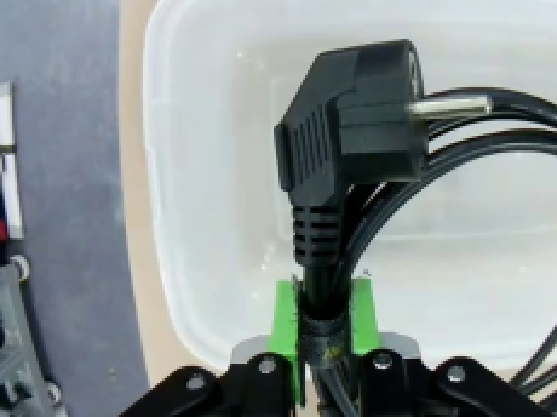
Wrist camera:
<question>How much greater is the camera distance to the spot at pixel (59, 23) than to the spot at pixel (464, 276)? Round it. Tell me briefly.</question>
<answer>About 0.90 metres.</answer>
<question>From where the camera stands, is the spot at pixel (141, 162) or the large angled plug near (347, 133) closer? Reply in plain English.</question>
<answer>The large angled plug near (347, 133), by the look of it.</answer>
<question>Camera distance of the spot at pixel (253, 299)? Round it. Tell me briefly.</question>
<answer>0.31 metres, roughly.</answer>
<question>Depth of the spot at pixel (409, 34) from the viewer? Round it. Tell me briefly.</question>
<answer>0.28 metres or so.</answer>
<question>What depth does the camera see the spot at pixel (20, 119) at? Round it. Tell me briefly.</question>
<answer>1.31 metres from the camera.</answer>
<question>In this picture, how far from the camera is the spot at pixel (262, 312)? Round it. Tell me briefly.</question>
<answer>About 0.30 metres from the camera.</answer>
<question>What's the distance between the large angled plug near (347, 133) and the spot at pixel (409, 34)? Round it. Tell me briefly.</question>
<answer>Around 0.20 metres.</answer>
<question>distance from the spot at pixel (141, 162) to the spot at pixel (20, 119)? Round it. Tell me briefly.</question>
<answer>~1.24 metres</answer>
